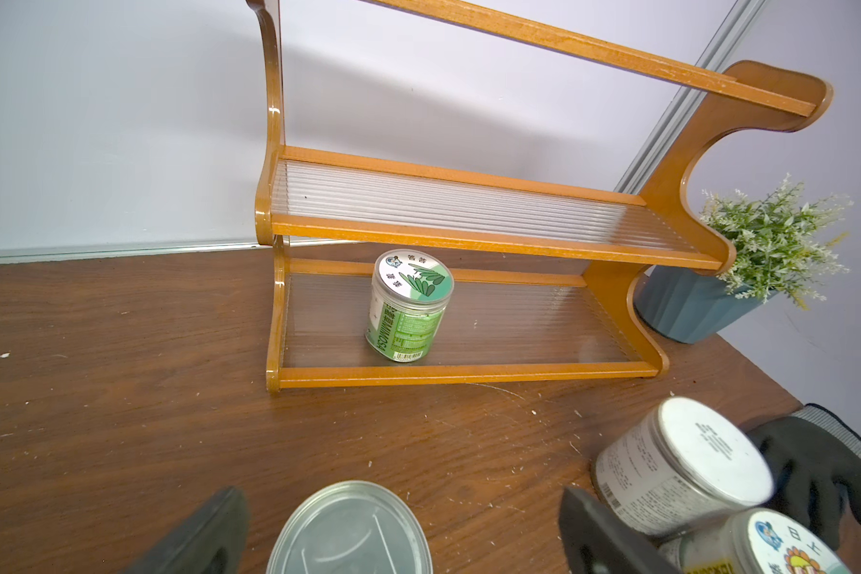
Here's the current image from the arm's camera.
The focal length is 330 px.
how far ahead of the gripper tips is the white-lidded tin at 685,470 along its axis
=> 10.7 cm
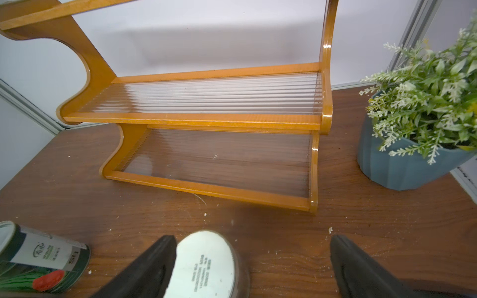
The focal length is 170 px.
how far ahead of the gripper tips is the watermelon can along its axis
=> 9.5 cm
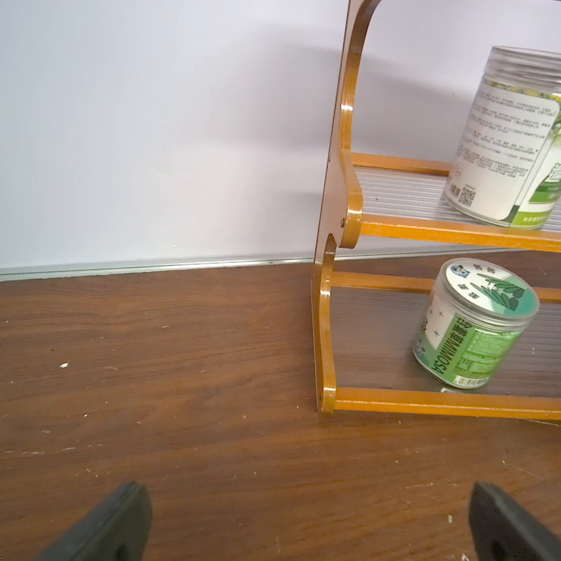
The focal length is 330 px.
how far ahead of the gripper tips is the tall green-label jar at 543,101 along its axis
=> 17.6 cm
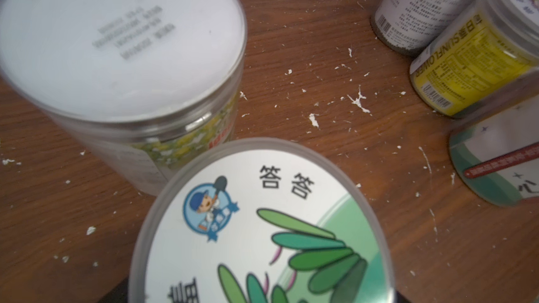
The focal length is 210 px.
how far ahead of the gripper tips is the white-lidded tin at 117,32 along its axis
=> 1.3 cm
